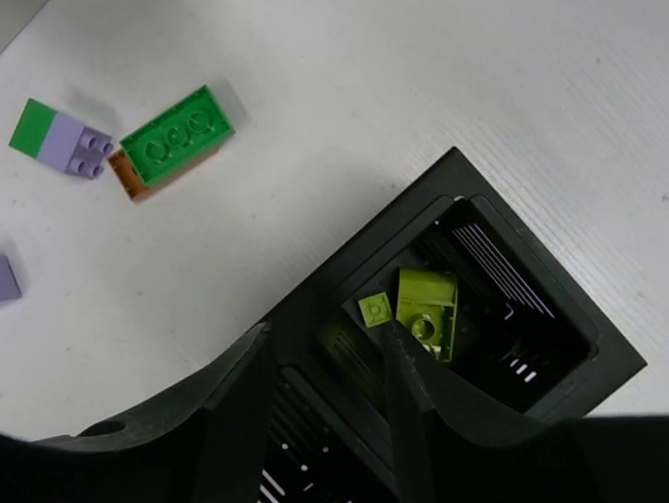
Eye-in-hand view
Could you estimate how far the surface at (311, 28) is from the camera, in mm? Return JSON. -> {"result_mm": 312}
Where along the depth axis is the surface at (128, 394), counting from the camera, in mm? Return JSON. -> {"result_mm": 327}
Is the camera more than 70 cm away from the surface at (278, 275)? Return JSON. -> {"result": false}
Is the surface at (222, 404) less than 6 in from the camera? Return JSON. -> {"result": true}
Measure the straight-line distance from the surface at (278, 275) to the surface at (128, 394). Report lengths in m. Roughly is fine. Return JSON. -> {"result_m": 0.13}
